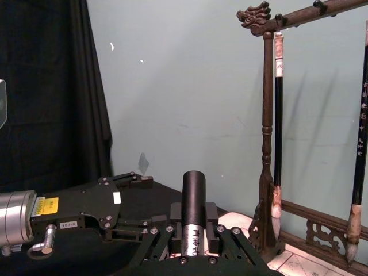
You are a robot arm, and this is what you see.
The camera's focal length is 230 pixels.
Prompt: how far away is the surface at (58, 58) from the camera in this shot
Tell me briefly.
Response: From where the picture was taken, the surface at (58, 58) is about 80.7 centimetres away.

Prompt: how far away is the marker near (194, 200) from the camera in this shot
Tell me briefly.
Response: From where the picture was taken, the marker near (194, 200) is about 15.2 centimetres away.

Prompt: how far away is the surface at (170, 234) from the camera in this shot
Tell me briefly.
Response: From where the picture was taken, the surface at (170, 234) is about 13.3 centimetres away.

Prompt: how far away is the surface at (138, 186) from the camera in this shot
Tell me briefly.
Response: From where the picture was taken, the surface at (138, 186) is about 32.9 centimetres away.

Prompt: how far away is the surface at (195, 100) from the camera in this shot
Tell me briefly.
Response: From where the picture was taken, the surface at (195, 100) is about 54.0 centimetres away.

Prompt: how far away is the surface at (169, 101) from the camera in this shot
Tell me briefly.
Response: From where the picture was taken, the surface at (169, 101) is about 60.7 centimetres away.

